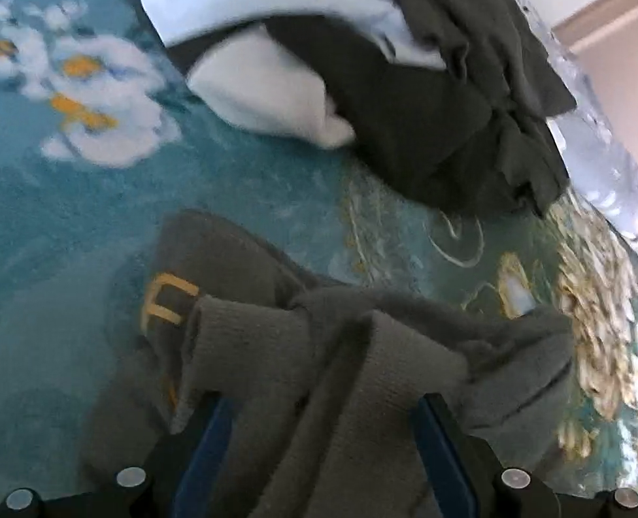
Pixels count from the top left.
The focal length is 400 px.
Please report the distance between the lens and the spot at pixel (x=195, y=155). Report lengths in cm. Roughly is fine.
20
Along the viewing direction, how far away is the spot at pixel (x=374, y=467) (cm)? Roughly is fine.
12
How far is the spot at pixel (x=402, y=234) from the spot at pixel (x=578, y=486) (cm)? Roughly is fine.
32
Tell me how far into the scene the spot at pixel (x=87, y=115) sits, measured from the camera. Report lengths in cm. Roughly is fine.
17
distance from camera to the spot at pixel (x=472, y=281) (cm)? Roughly is fine.
28
What depth would a depth sensor at the camera report for the spot at pixel (x=402, y=503) (cm)? Roughly is fine.
11
Is the spot at pixel (x=578, y=486) at less than 62 centimeters from the camera? (Y/N)
Y
Is the spot at pixel (x=402, y=234) in excess of 10 centimeters from the lens? (Y/N)
Y
